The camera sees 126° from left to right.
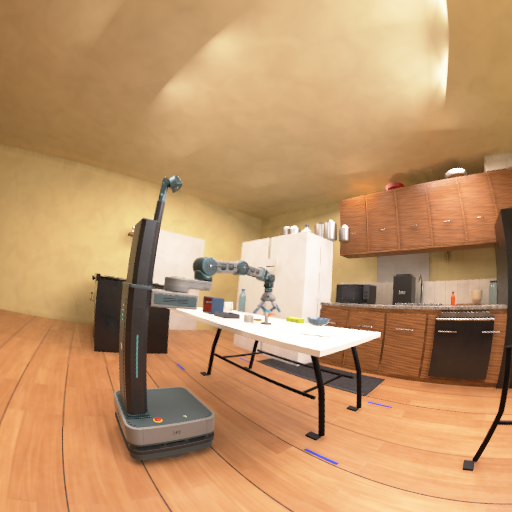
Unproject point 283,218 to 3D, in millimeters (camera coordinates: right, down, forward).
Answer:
(696, -948, 5818)

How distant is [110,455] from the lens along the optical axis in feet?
2.319

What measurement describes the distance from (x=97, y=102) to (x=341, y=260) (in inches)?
189.70

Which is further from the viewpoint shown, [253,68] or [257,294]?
[257,294]

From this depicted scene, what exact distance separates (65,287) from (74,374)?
2574 mm

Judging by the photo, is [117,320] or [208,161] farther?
[208,161]

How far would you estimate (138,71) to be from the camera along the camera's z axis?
5.470 feet

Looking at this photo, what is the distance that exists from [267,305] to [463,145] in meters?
3.769

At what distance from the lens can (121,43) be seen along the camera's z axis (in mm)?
1261

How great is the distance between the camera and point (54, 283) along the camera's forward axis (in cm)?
306.2

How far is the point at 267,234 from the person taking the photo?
617.8 cm

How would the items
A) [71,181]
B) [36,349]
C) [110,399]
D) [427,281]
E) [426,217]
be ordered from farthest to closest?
[71,181]
[427,281]
[426,217]
[36,349]
[110,399]

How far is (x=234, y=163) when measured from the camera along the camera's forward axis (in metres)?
3.622

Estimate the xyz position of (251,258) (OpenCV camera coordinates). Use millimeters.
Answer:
(-76, 42, 3949)

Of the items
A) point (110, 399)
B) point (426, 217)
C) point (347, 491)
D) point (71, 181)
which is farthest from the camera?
point (71, 181)

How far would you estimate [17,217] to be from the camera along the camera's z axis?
2577 mm

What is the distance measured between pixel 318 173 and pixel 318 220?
1470 mm

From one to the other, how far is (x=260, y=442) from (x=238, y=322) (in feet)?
2.747

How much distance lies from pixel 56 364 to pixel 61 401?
0.752 m

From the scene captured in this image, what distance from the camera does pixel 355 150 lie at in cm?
286.1

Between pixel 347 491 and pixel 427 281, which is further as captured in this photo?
pixel 427 281

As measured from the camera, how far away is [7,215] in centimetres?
242.4

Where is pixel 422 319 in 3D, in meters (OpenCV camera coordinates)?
(1.887, 0.720, 2.106)
